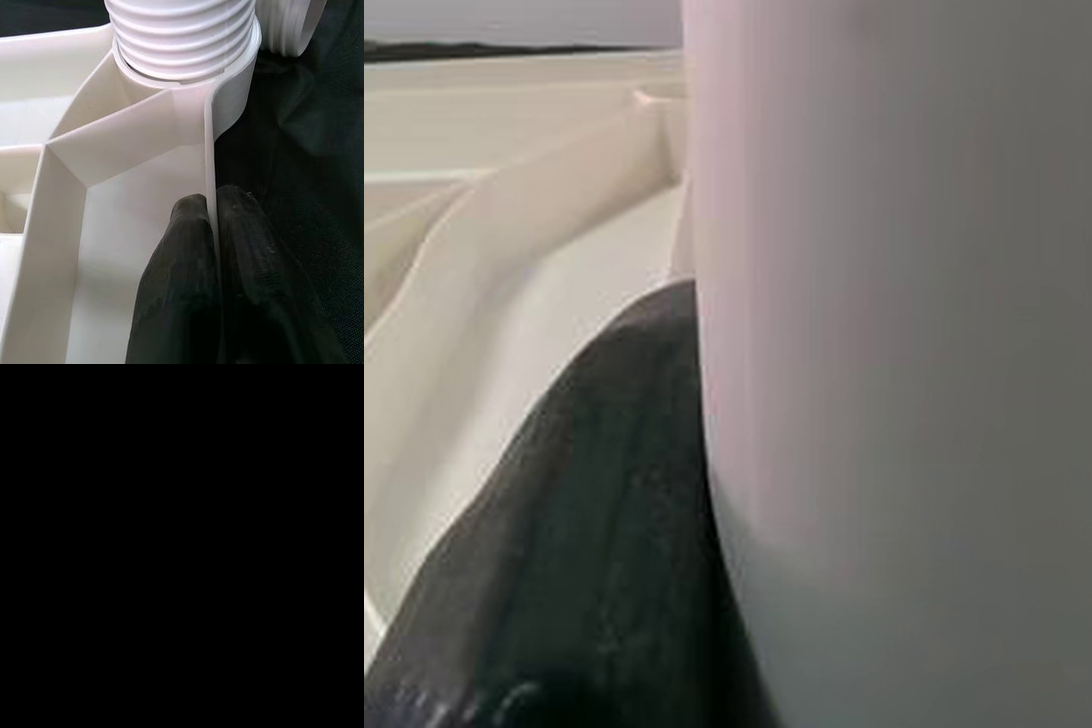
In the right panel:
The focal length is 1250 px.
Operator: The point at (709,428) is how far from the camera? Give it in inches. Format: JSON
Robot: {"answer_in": 2.6}
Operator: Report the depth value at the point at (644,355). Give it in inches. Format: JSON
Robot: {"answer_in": 2.9}
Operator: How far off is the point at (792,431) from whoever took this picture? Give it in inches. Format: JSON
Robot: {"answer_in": 2.4}
